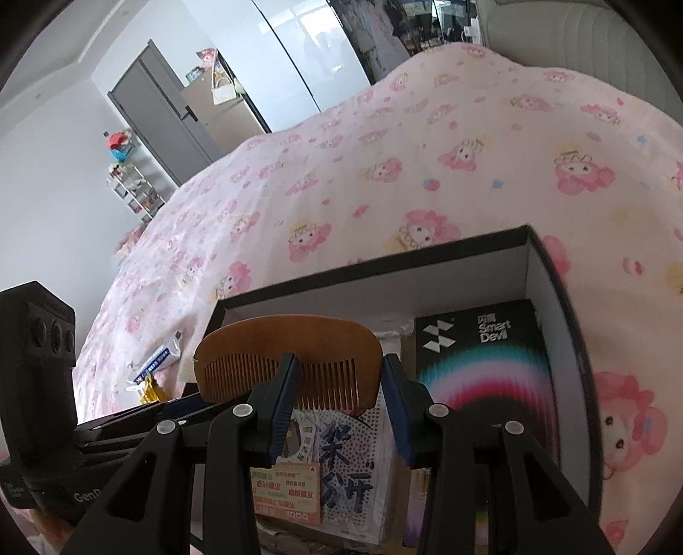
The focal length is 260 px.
**Which of these two is further from the camera: point (261, 149), point (185, 155)? Tell me briefly.**
Farther: point (185, 155)

**camera to point (499, 204) distance pls
Round it. Tell me briefly.**
The depth is 26 cm.

**which one is more distant point (176, 135) or point (476, 427)
Tell me briefly.**
Point (176, 135) is more distant.

**Point (286, 174) — depth? Round it. Tell me briefly.**
Looks like 63 cm.

**What depth would a depth sensor at the camera report for point (345, 419)? Round it. Tell me briefly.**
19 cm or so.

**Please compute the straight-line distance between point (345, 419) and point (261, 149). Round it. Tell me briefly.**
It's about 91 cm.

**distance point (286, 174) and point (185, 155)
Round it. Tell me briefly.**
Somewhere around 246 cm.

**Find the distance between point (476, 427) and point (499, 204). Round it. Tell me briefly.**
28 cm

